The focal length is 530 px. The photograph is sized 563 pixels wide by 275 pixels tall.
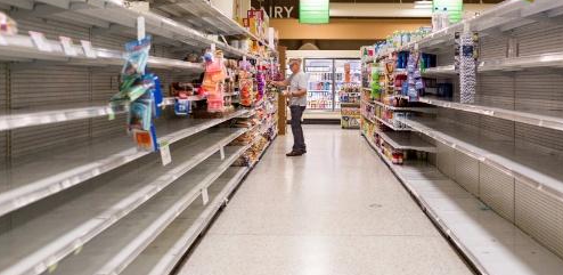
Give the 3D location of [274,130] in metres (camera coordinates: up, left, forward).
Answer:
(0.16, 0.17, 12.20)

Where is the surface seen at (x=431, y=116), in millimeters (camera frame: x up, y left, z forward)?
(278, -2026, 7073)

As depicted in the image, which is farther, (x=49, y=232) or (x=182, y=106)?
(x=182, y=106)

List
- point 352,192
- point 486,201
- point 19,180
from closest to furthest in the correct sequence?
point 19,180, point 486,201, point 352,192

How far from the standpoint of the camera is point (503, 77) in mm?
4616

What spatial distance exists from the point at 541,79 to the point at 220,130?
157 inches

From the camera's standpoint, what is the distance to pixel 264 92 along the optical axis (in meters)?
9.68

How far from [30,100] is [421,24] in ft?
47.2

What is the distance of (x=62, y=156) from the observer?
2.76m

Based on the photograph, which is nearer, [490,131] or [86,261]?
[86,261]

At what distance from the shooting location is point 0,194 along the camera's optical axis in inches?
73.9

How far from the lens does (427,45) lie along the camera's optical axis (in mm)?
5996

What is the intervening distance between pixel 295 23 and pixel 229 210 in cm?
1184

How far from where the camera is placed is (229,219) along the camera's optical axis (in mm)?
4815

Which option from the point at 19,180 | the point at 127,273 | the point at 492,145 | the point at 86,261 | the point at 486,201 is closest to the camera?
the point at 19,180

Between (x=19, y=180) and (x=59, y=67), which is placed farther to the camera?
(x=59, y=67)

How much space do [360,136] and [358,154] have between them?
3.46 m

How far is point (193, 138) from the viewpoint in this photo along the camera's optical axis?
5840 millimetres

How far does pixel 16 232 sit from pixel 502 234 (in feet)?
10.0

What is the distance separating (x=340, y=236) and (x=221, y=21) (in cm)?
289

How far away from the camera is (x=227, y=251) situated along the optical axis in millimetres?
3868

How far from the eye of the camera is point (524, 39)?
4.13m

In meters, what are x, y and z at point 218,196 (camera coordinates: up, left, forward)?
(-0.57, 0.61, 5.14)
